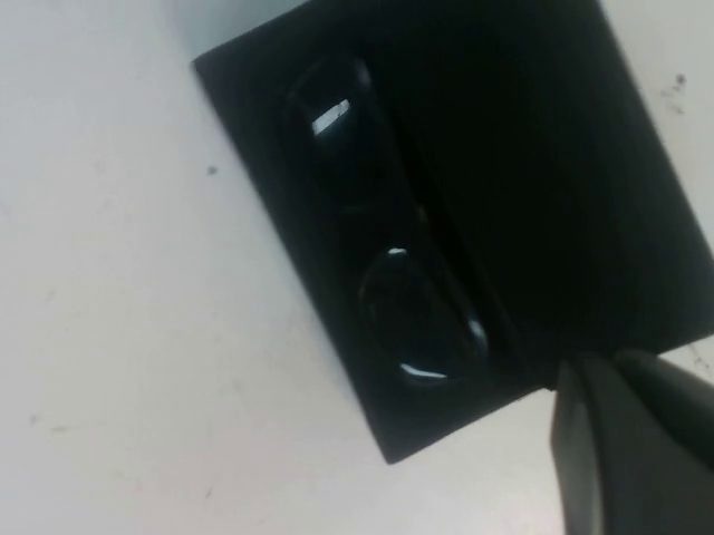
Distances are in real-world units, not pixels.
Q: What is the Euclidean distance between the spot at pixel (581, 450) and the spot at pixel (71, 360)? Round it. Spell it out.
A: ten inches
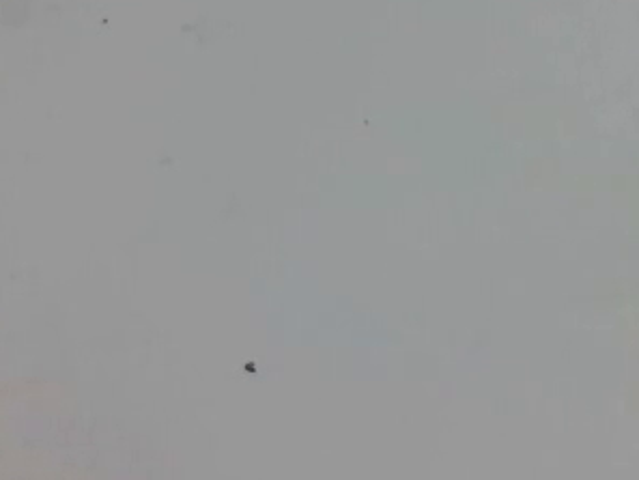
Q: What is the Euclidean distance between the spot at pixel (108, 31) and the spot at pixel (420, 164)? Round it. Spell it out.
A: four inches
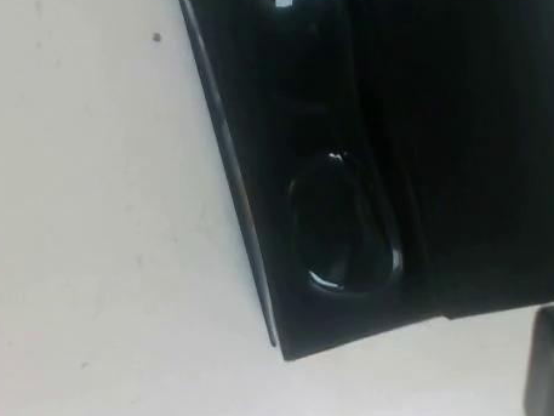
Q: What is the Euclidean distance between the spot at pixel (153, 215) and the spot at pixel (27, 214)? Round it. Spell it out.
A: two inches
